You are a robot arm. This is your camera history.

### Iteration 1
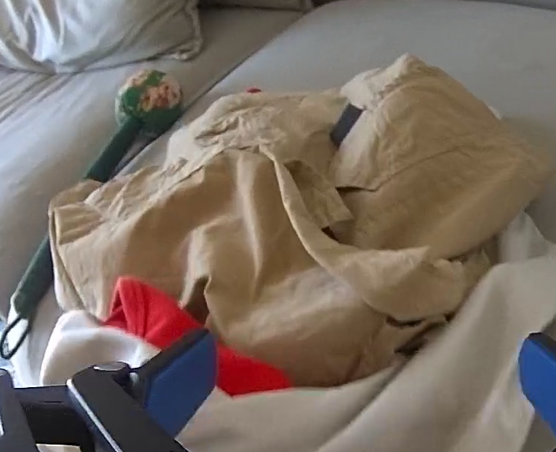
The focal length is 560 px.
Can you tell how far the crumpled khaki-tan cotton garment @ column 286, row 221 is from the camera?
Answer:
I'd say 0.263 m.
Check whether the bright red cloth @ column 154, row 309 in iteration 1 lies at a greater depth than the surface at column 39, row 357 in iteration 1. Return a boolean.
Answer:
false

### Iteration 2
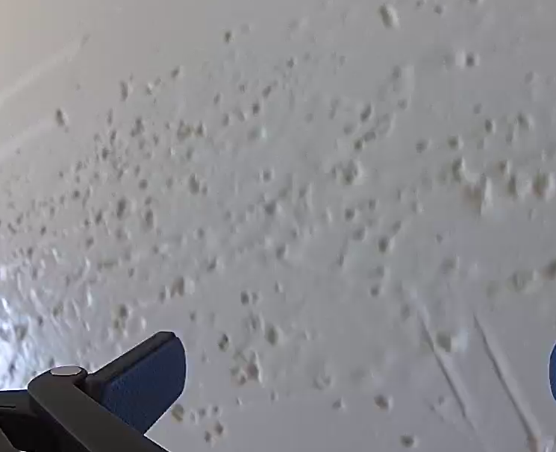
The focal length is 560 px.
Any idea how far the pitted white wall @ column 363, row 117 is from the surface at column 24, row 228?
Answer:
Best guess: 0.430 m.
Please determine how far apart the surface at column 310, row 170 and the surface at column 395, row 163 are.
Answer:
Around 0.075 m, point to point.
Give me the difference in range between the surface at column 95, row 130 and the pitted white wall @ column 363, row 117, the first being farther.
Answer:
Approximately 0.157 m.

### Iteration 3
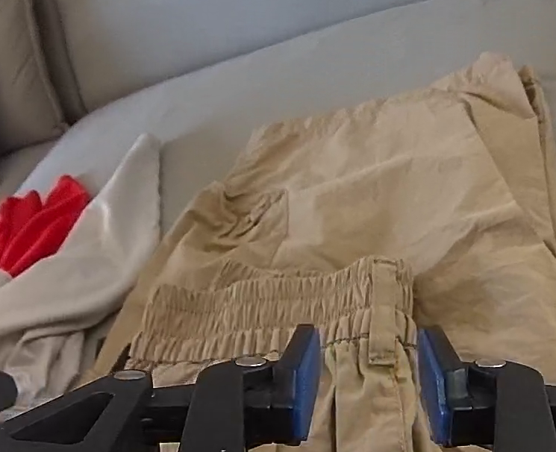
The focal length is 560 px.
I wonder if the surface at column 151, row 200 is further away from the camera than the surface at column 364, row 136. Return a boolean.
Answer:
true

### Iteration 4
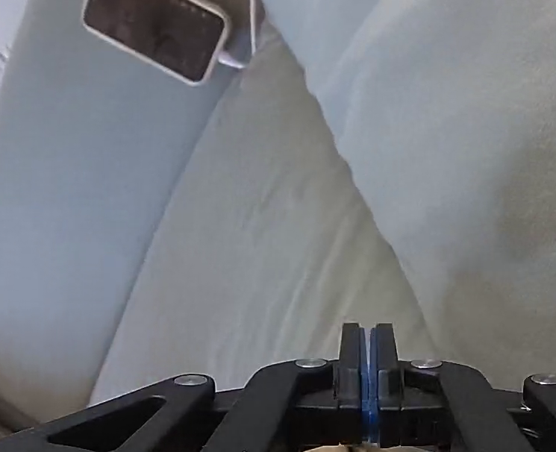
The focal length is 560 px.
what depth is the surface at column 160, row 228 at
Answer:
The depth is 0.620 m.
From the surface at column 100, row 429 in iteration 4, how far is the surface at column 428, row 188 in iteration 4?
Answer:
Straight line: 0.133 m.
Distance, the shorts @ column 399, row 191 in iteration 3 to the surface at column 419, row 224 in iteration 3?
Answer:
Close to 0.039 m.
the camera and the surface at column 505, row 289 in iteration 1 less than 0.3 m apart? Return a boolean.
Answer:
true
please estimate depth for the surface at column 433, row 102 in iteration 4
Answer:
Its depth is about 0.169 m.
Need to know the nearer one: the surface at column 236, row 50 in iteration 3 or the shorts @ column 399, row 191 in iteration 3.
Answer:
The shorts @ column 399, row 191 in iteration 3.
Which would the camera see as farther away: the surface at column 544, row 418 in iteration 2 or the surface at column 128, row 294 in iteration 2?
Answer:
The surface at column 128, row 294 in iteration 2 is farther.
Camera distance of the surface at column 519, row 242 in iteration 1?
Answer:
About 0.311 m.
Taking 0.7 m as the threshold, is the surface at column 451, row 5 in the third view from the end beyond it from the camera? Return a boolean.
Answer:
false
